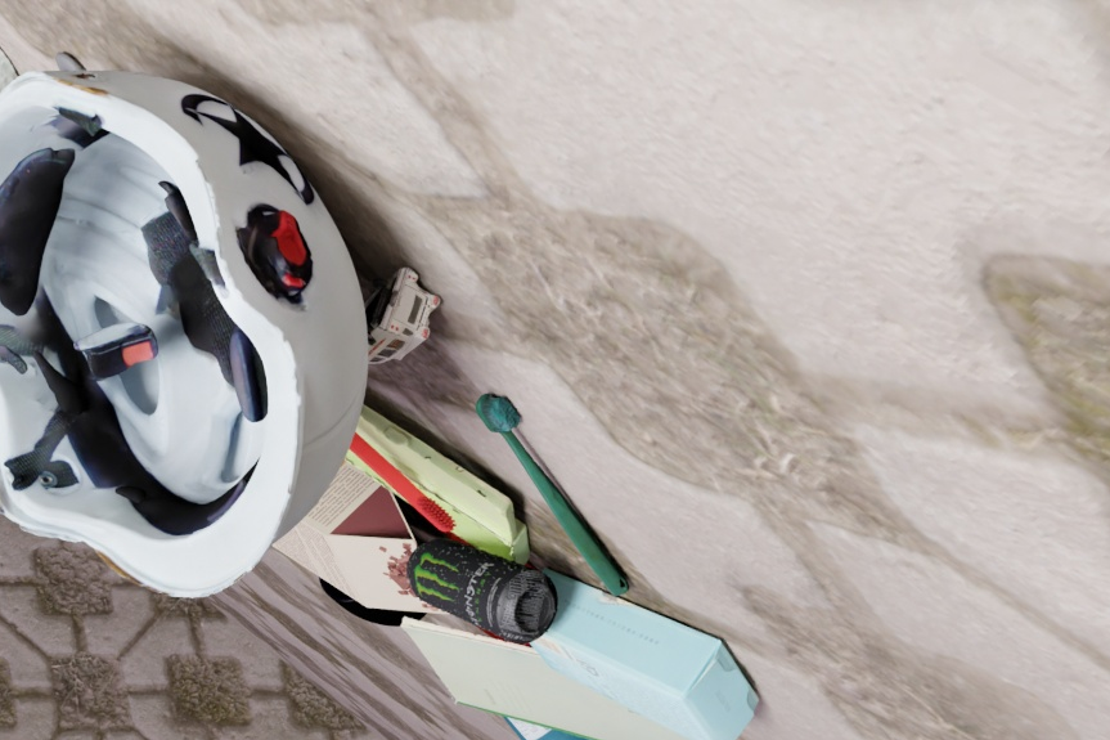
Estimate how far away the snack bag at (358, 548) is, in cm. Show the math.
Edge pixels: (305, 516), (442, 613)
Physical size parallel to the image plane: about 14.3 cm
Apparent size = sqrt((442 - 305)^2 + (613 - 516)^2) = 168 px
Focal length: about 1180 px
Distance from the camera = focal length * physical size / apparent size = 1180 * 14.3 / 168 = 100.4 cm
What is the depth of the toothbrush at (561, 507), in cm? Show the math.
Edge pixels: (484, 394), (627, 590)
Physical size parallel to the image plane: about 15.0 cm
Apparent size = sqrt((627 - 484)^2 + (590 - 394)^2) = 243 px
Distance from the camera = focal length * physical size / apparent size = 1180 * 15.0 / 243 = 72.8 cm
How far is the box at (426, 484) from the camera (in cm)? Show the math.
Edge pixels: (353, 435), (529, 549)
Physical size parallel to the image plane: about 15.3 cm
Apparent size = sqrt((529 - 353)^2 + (549 - 435)^2) = 210 px
Distance from the camera = focal length * physical size / apparent size = 1180 * 15.3 / 210 = 86.0 cm
